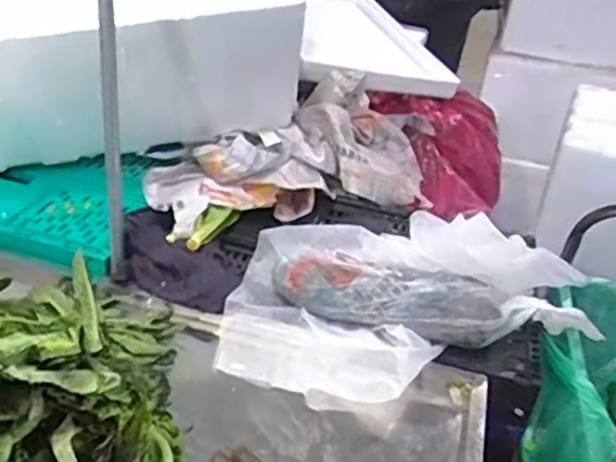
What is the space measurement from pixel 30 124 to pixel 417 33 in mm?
1166

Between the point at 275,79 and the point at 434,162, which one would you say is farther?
the point at 434,162

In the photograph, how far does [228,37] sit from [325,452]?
2.014 ft

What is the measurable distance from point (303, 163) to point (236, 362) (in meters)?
0.434

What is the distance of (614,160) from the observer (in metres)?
1.385

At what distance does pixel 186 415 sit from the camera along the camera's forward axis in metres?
0.780

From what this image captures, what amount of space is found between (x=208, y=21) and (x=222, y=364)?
0.491 metres

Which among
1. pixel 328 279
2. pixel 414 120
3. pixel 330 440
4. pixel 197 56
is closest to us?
pixel 330 440

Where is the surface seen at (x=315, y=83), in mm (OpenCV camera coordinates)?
(17, -314, 1407)

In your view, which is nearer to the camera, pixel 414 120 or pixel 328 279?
pixel 328 279

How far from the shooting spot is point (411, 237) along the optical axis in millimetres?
1037

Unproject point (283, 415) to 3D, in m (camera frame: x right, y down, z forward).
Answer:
(-0.030, 0.221, 0.795)

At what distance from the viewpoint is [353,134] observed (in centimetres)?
130.0

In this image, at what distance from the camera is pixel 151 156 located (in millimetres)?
1193

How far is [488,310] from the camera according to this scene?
87.9 cm

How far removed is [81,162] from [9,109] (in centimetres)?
15.9

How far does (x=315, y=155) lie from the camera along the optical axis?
1195mm

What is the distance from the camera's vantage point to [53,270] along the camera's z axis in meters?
0.954

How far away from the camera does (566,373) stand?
863 millimetres

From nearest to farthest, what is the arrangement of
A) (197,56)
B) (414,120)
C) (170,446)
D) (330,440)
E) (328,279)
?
(170,446), (330,440), (328,279), (197,56), (414,120)

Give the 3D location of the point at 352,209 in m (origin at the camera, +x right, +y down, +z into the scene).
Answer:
(0.083, -0.040, 1.225)

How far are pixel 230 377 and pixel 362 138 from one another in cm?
64.6
